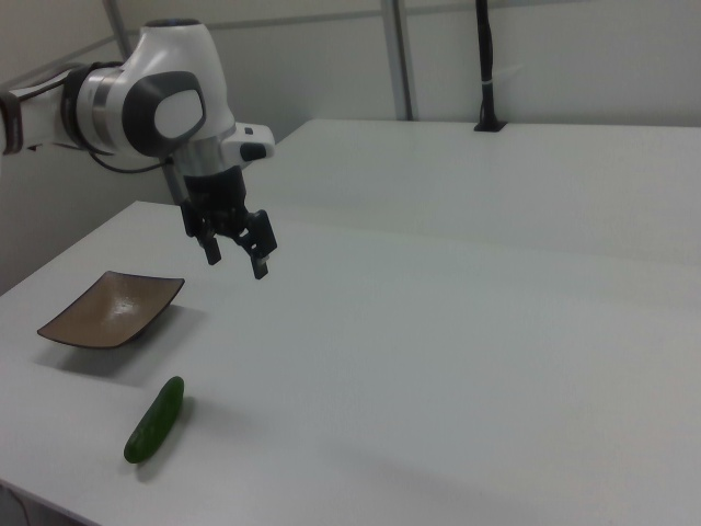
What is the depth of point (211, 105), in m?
0.796
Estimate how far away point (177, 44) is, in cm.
74.4
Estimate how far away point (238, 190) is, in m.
0.871
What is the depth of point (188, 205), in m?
0.931
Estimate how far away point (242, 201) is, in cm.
88.3
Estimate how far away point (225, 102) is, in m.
0.820
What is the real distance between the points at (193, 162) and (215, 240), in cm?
17.4
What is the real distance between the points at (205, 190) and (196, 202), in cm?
2.6
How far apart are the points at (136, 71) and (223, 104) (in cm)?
12.6
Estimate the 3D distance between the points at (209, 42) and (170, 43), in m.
0.055
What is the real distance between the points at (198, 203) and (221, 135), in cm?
10.1
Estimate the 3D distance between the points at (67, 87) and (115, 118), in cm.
8.8
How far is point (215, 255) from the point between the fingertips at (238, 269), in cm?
4.5
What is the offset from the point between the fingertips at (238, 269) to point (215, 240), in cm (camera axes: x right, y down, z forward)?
-3.5, -4.1, 1.0
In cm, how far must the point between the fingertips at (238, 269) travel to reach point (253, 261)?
5.9
